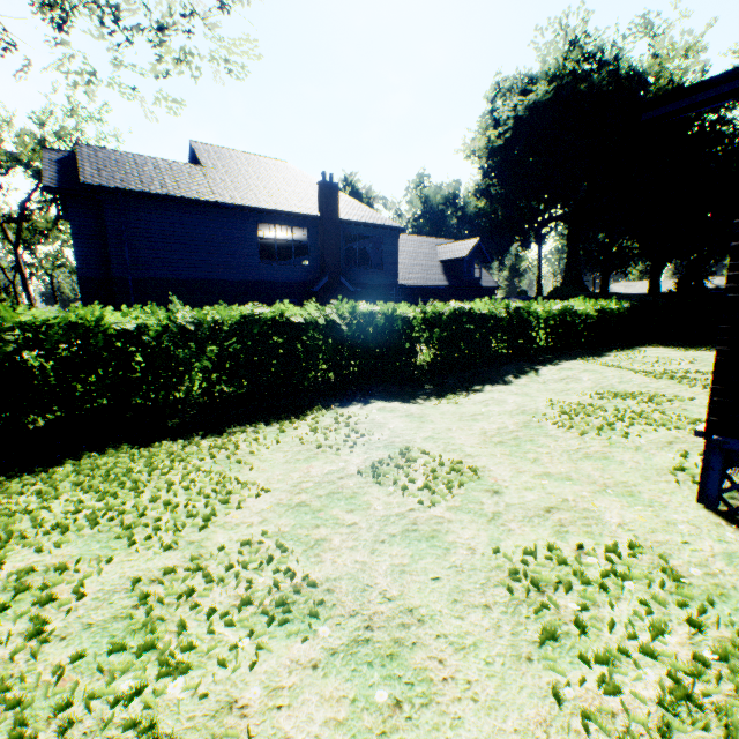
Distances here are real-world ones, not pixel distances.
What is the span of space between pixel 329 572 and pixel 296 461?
255cm

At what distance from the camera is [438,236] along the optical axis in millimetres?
71562

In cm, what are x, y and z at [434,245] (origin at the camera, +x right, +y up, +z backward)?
(540, 1028, -3059)

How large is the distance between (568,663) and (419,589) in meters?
1.13

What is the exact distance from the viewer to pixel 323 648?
8.64 ft

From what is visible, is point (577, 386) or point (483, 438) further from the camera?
point (577, 386)

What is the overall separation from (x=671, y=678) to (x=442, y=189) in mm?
76572

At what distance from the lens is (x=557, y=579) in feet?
10.5

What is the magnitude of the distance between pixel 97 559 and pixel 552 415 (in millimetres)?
8320

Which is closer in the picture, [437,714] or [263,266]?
[437,714]

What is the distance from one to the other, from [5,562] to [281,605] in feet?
9.33

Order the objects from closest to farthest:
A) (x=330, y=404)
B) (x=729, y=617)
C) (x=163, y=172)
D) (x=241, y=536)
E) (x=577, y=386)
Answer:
(x=729, y=617) < (x=241, y=536) < (x=330, y=404) < (x=577, y=386) < (x=163, y=172)

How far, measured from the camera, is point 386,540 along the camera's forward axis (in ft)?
12.4

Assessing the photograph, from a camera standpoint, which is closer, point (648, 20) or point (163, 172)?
point (163, 172)

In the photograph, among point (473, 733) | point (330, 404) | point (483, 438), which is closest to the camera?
point (473, 733)

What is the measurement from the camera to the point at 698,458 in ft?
19.5

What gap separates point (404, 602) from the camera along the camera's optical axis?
9.88 ft

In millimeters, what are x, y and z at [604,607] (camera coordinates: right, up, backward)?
(1842, -1869, -2896)

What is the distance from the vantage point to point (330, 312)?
1036cm

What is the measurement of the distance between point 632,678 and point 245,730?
2407mm

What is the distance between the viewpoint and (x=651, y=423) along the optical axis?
24.1ft

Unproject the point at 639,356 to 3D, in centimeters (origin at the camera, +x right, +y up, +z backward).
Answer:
(1160, 57, -1590)

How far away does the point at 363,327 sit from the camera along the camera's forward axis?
11.0m
